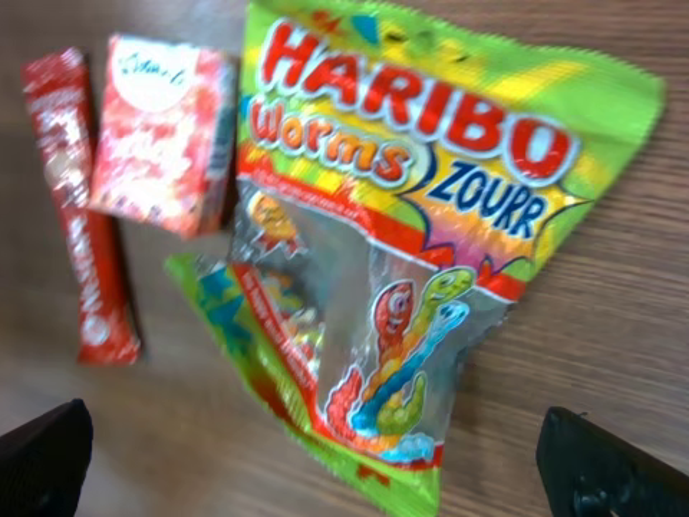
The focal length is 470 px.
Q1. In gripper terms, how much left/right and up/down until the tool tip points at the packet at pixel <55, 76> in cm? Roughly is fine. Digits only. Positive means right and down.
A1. [-13, -6]

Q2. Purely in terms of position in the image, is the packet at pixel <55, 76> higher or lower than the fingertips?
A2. higher

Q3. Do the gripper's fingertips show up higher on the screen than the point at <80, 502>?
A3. yes

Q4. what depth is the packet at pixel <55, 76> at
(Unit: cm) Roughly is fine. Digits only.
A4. 22

